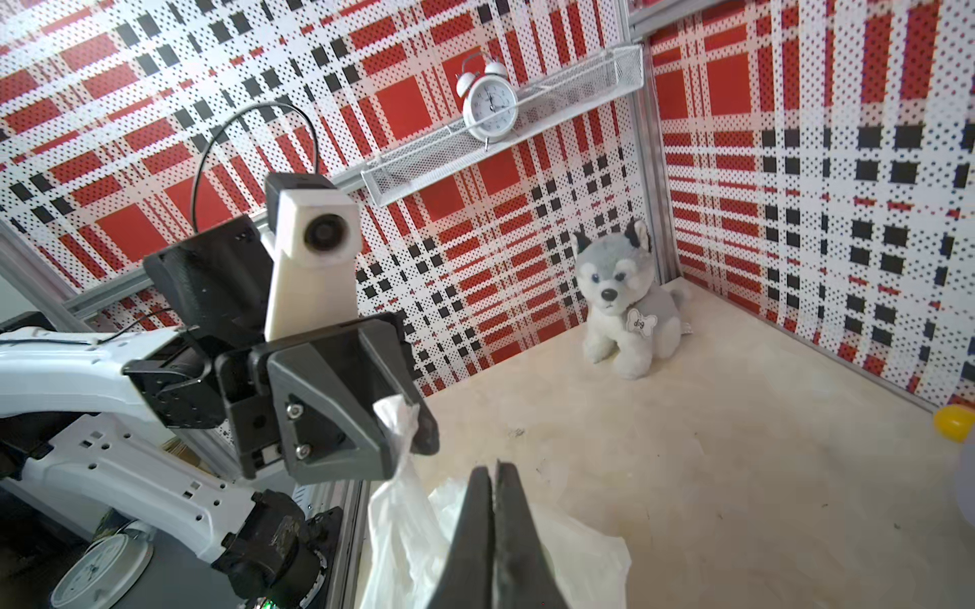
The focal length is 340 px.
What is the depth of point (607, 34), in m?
0.579
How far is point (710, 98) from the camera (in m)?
0.509
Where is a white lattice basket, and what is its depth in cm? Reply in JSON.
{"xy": [604, 77], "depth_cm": 53.7}
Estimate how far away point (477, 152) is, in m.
0.551
